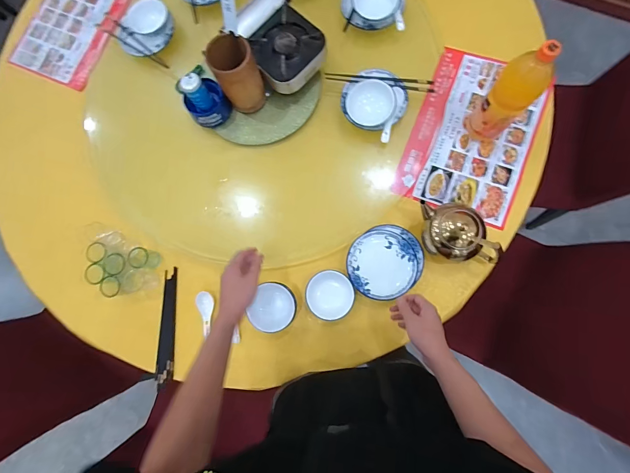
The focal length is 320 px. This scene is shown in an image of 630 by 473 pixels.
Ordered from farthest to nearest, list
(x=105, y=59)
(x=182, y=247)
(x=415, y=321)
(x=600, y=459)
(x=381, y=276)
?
(x=600, y=459)
(x=105, y=59)
(x=182, y=247)
(x=381, y=276)
(x=415, y=321)

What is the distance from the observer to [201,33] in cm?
90.8

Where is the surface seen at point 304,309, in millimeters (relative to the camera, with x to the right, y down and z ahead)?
(-25, 178, 791)

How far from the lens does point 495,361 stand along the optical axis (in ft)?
3.20

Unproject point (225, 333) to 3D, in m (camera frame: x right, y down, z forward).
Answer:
(-0.153, 0.166, 0.554)

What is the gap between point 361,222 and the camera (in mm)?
817

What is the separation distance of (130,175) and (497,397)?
175.5 centimetres

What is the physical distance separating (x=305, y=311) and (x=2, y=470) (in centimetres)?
203.9

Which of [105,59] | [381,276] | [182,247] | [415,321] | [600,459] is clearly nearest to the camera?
[415,321]

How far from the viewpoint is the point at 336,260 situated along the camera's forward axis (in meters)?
0.81

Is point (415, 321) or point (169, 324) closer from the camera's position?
point (415, 321)

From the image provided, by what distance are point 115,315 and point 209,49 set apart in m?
0.69

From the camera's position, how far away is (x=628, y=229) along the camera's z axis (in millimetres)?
1356

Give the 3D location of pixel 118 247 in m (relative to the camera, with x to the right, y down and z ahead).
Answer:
(-0.506, 0.028, 0.836)

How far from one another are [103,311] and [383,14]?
104.8 centimetres

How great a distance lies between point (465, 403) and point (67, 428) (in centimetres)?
207.7

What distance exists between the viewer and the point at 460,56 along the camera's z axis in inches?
33.82

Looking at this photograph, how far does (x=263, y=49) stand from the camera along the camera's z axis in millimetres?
808

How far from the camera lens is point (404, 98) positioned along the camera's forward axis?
0.79m

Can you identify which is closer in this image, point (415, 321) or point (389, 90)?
point (415, 321)

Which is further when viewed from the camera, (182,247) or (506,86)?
(182,247)

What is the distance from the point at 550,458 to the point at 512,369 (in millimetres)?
915

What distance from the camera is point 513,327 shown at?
961 millimetres
